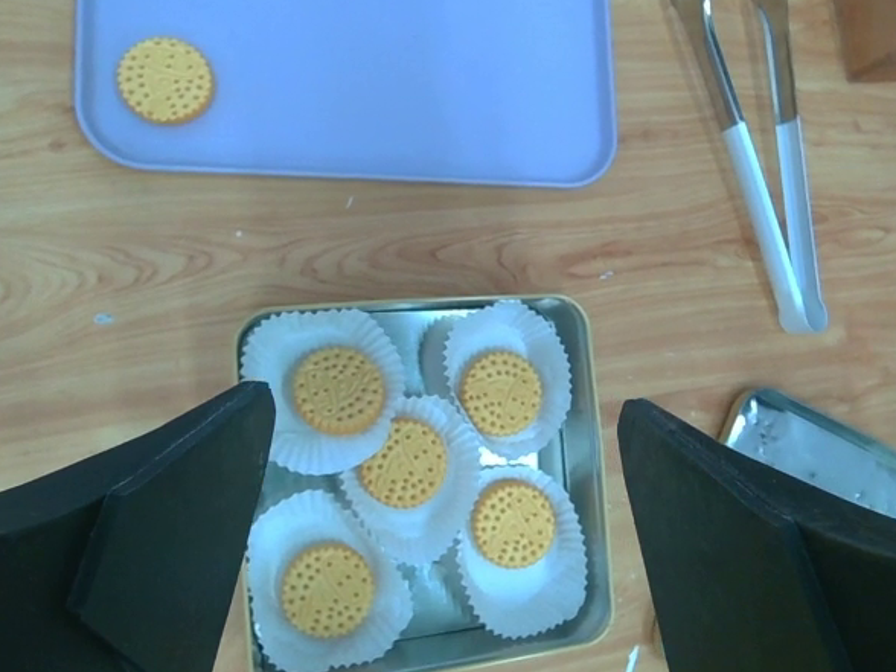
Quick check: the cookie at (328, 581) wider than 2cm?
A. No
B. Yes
B.
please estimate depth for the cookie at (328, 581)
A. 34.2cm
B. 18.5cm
A.
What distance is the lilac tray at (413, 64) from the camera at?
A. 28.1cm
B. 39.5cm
B.
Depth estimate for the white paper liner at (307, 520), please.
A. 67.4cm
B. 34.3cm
B.
